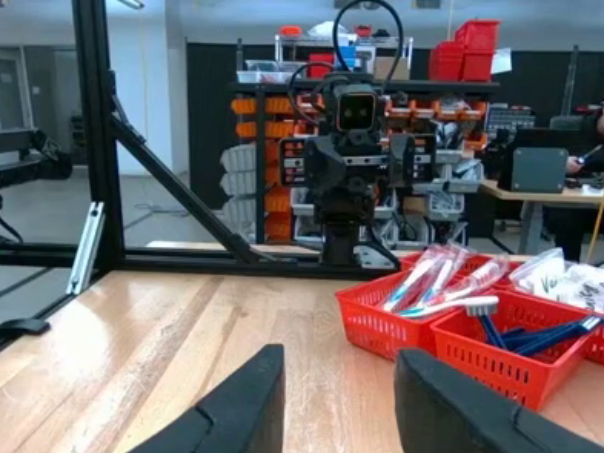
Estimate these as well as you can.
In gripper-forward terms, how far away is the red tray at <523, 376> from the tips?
About 0.257 metres along the axis.

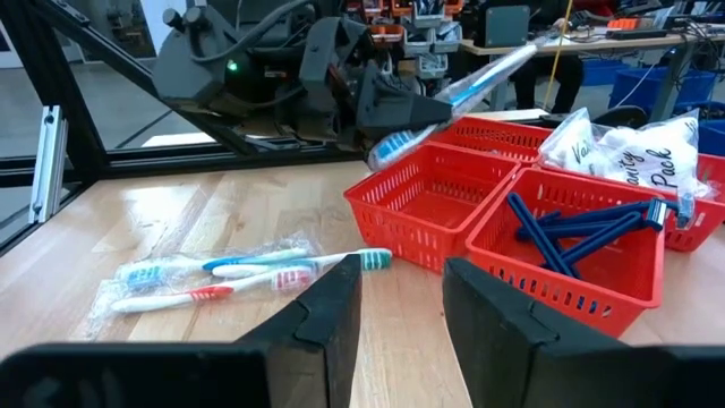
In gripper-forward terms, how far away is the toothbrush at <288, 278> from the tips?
About 0.171 metres along the axis.

